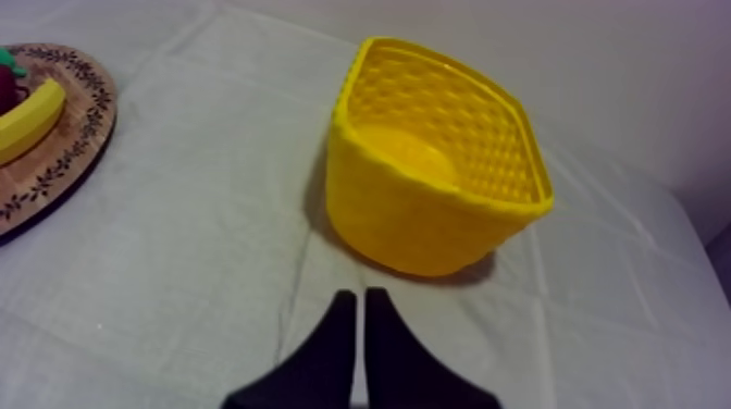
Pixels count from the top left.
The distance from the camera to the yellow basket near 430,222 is 284 mm.
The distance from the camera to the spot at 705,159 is 680 mm.
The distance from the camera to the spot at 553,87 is 629 mm.
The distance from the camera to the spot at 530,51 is 594 mm.
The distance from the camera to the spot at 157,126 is 359 mm.
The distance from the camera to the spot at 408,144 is 468 mm.
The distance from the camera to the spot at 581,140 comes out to 680 mm.
